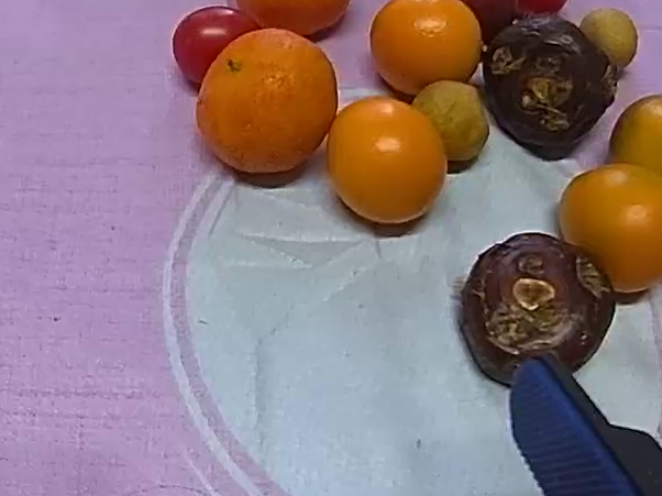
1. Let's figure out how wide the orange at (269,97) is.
3.9 cm
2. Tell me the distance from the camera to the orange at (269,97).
19.1 cm
